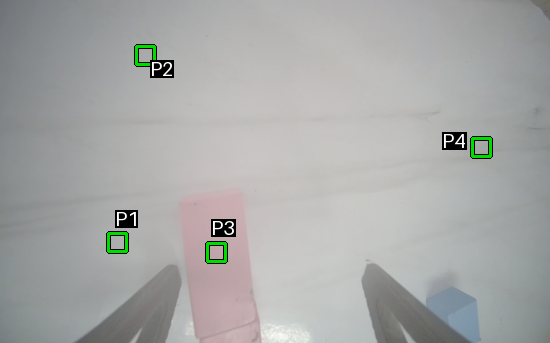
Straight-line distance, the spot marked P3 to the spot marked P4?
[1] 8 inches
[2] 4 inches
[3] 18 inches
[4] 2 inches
1
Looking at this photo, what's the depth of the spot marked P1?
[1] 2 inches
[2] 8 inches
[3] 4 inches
3
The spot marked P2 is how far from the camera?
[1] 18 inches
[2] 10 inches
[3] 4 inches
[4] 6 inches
3
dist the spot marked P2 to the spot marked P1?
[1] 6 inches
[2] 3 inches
2
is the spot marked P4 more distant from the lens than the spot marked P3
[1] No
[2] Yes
2
